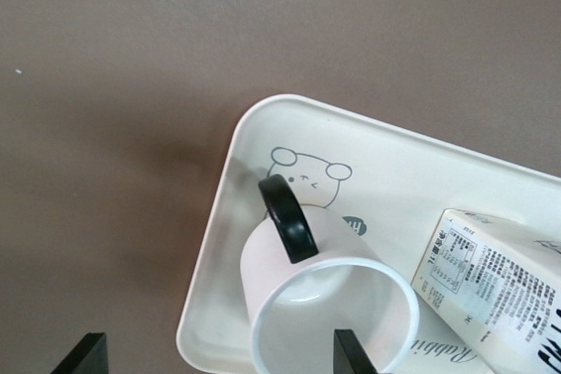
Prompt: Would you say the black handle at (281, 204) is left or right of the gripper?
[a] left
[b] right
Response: b

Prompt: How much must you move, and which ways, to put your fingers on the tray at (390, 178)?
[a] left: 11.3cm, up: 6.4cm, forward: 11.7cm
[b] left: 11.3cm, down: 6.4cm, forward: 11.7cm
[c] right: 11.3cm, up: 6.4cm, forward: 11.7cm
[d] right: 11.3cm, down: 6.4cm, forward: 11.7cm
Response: c

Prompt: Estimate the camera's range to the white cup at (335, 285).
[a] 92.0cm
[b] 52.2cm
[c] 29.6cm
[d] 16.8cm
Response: c

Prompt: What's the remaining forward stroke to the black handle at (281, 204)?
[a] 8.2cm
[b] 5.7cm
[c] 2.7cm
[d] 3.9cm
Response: d

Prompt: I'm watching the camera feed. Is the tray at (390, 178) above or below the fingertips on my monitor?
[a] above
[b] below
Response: a

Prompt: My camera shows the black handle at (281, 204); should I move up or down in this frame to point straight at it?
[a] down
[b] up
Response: b

